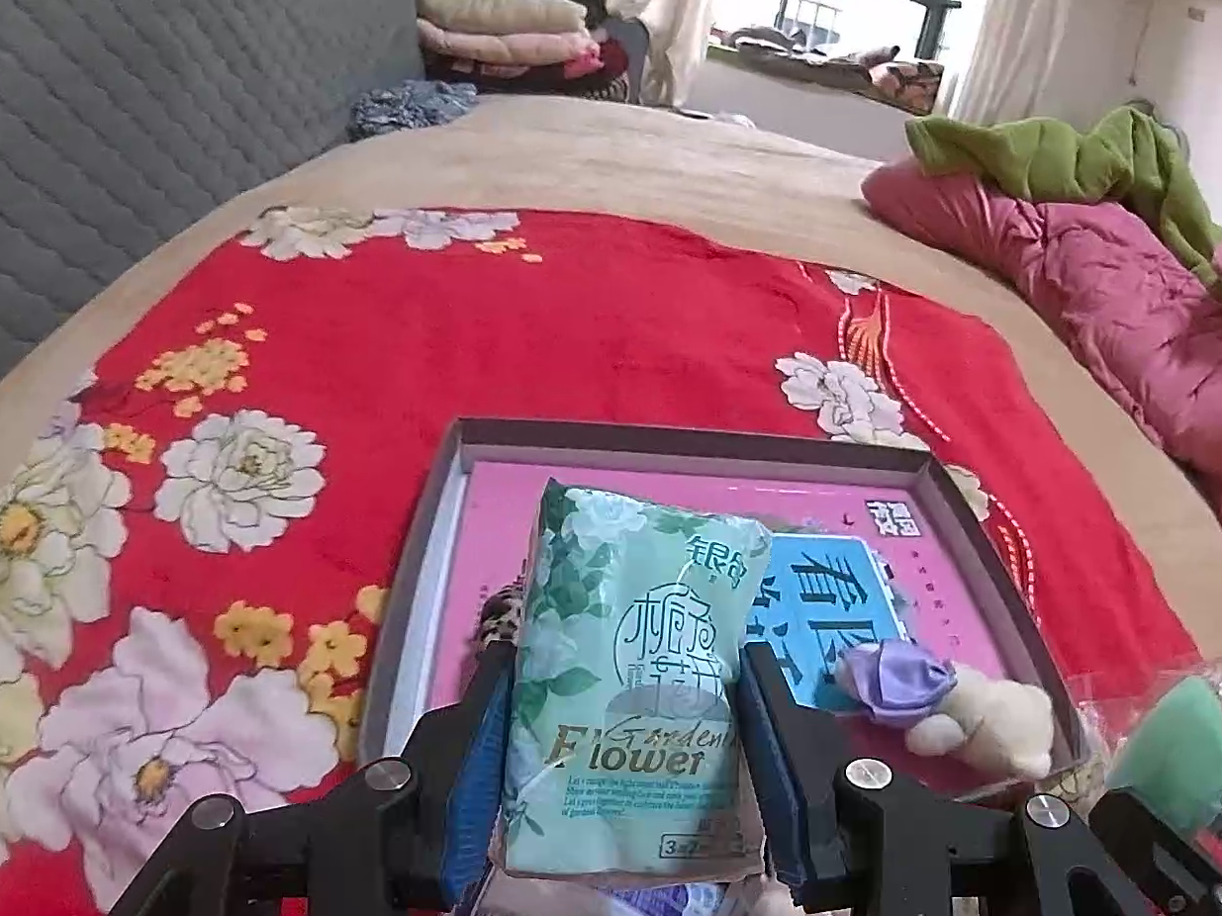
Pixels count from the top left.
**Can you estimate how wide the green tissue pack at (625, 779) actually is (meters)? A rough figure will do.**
0.04

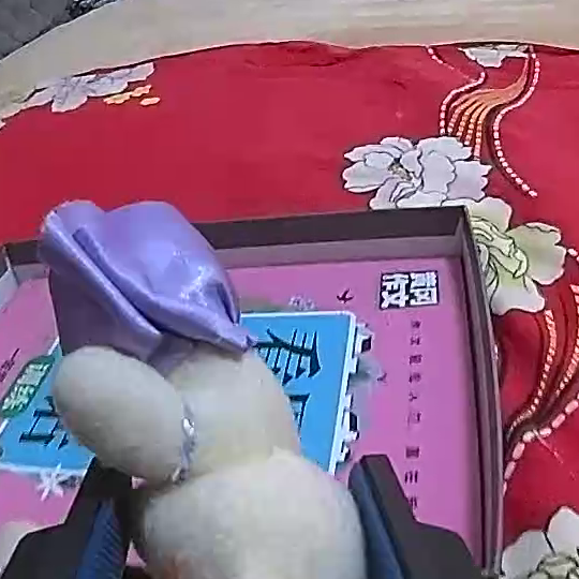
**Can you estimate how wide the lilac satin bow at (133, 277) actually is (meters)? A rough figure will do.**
0.03

